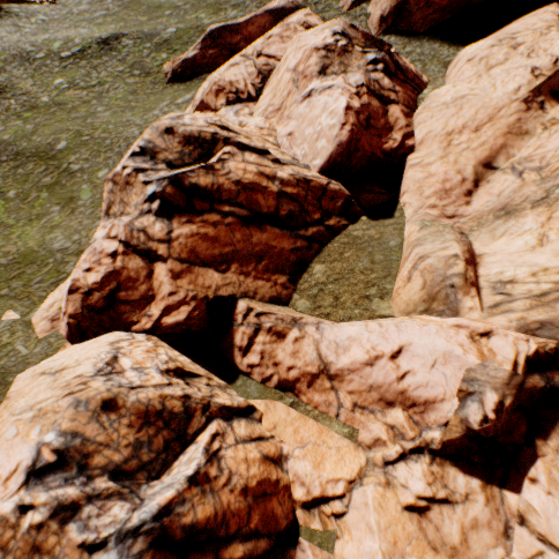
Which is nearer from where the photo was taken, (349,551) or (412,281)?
(349,551)

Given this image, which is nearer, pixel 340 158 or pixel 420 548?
pixel 420 548

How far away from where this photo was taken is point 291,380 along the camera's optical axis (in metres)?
16.8

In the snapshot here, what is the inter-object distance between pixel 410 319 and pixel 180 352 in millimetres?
10900

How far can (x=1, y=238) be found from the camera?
28.9 m

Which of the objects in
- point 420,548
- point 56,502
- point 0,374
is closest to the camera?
point 56,502

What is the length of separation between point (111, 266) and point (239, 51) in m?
33.4

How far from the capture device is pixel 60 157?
114 feet

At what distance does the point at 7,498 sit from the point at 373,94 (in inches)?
1069

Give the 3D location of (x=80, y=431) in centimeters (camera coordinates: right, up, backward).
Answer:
(-631, -491, -1205)

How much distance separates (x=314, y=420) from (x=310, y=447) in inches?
51.8

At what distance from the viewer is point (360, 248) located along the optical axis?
21.0 metres

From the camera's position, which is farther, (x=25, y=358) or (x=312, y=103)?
(x=312, y=103)

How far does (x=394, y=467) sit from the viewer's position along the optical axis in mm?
13177

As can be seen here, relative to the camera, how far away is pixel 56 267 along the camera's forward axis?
25917mm

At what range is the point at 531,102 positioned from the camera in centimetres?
2224

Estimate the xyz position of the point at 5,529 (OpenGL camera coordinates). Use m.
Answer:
(-7.32, -6.76, -10.10)

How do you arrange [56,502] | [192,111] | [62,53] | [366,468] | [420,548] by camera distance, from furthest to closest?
[62,53]
[192,111]
[366,468]
[420,548]
[56,502]

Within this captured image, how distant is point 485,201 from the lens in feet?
65.9

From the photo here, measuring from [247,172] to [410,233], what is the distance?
9684 mm

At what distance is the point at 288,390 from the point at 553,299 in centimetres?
1175

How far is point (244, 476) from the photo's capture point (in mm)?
12854

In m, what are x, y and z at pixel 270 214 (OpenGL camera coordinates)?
(-0.39, 3.55, -21.02)
